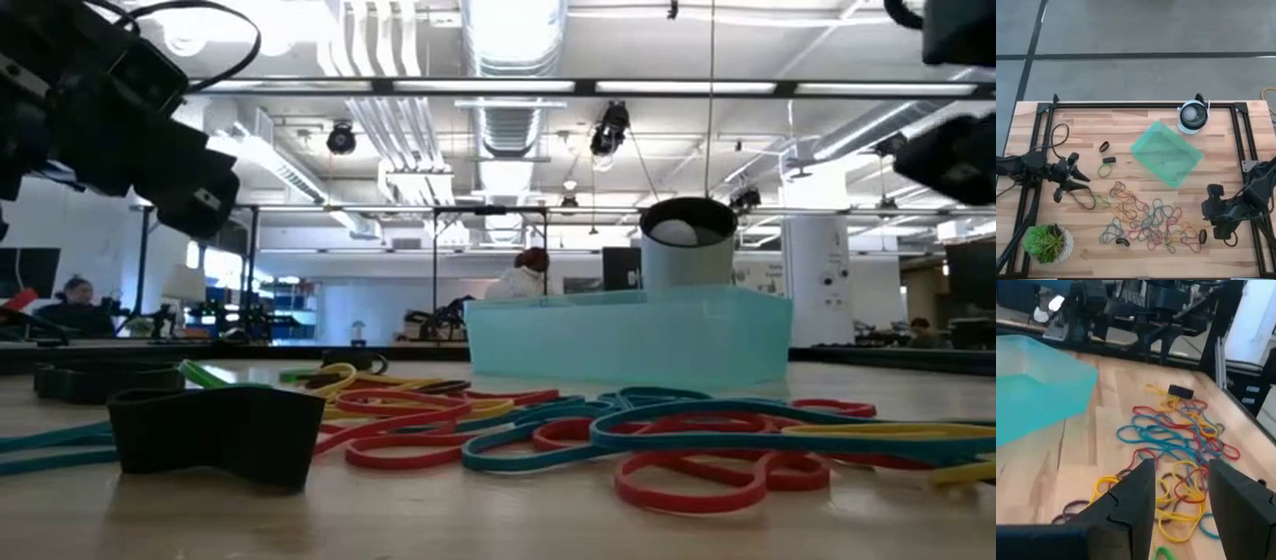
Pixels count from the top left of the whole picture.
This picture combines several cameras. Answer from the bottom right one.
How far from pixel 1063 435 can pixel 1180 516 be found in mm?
153

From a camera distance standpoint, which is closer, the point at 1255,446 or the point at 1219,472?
the point at 1219,472

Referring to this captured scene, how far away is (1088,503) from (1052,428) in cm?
11.2

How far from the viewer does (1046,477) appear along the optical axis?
0.815 ft

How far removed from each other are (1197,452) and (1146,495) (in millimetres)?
262

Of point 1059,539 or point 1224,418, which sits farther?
point 1224,418

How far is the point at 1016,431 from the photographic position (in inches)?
11.11

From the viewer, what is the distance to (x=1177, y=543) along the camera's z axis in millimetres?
217

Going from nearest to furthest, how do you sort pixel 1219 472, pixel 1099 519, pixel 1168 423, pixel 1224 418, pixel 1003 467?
pixel 1099 519 → pixel 1219 472 → pixel 1003 467 → pixel 1168 423 → pixel 1224 418

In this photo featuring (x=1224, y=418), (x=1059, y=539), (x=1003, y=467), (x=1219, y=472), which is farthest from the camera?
(x=1224, y=418)

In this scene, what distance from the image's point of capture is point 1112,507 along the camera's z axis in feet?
0.216

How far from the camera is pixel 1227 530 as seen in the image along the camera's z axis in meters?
0.081

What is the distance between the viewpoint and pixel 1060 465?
26.4 centimetres

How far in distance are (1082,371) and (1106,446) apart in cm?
12.1

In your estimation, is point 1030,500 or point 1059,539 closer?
point 1059,539

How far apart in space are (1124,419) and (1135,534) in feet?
0.963

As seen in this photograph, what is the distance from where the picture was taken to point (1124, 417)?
35.8cm

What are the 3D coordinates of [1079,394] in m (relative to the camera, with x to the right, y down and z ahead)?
(-0.070, -0.031, 0.338)

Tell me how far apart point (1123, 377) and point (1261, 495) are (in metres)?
0.401

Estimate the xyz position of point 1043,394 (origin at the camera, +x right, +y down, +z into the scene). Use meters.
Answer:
(-0.099, -0.028, 0.294)

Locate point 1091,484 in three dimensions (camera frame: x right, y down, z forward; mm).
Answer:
(-41, 60, 251)

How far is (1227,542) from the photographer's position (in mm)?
82

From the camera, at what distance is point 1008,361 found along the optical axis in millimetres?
390
